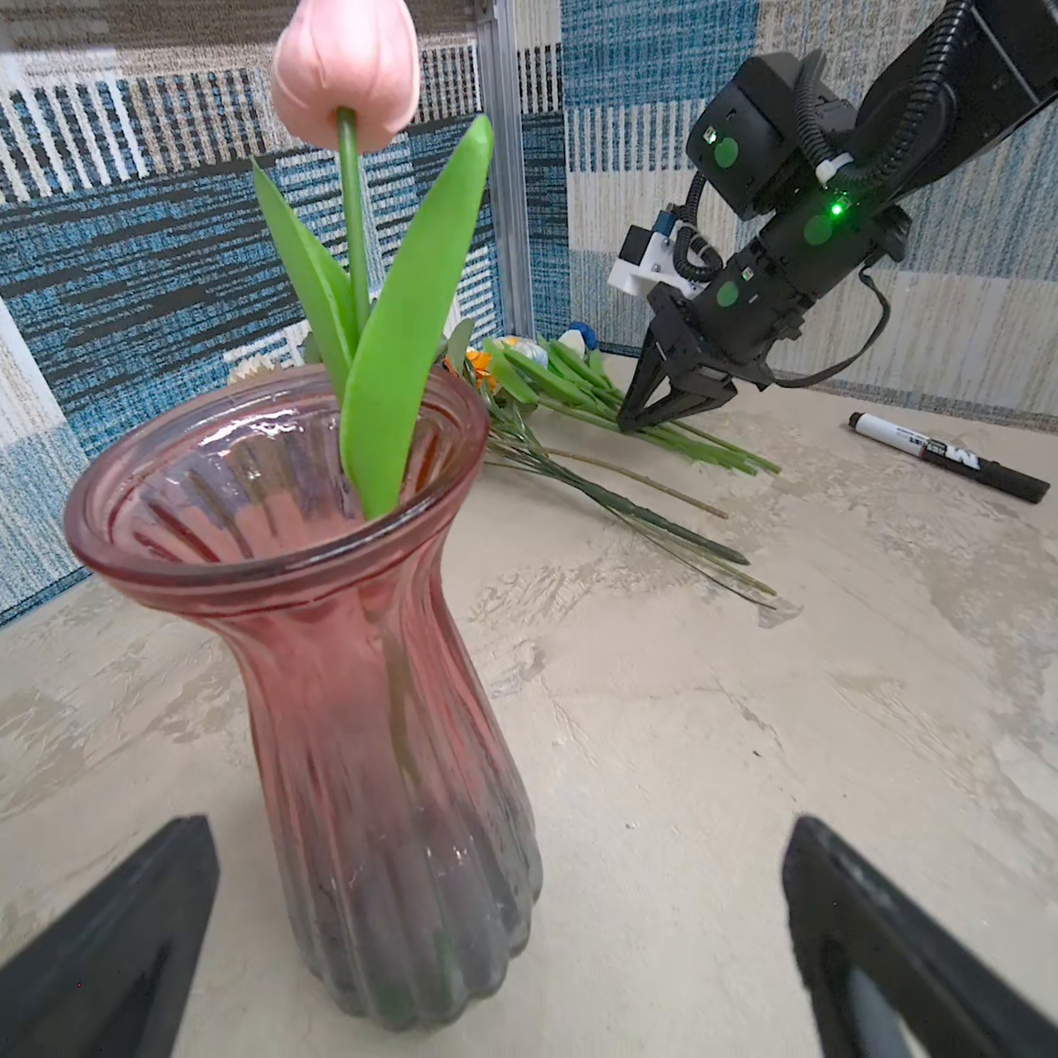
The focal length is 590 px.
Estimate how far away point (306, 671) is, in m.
0.141
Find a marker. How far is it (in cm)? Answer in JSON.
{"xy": [987, 472], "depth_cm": 45.0}
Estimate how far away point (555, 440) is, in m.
0.582
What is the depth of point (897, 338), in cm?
58.4
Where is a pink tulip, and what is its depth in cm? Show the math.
Pixel: (346, 56)
Edges: (274, 76), (420, 76)
Size in the image = 420 - 274 = 146 px
Physical size ≈ 3.6 cm
Depth = focal length * physical size / size in the image = 590 * 3.6 / 146 = 14.5 cm
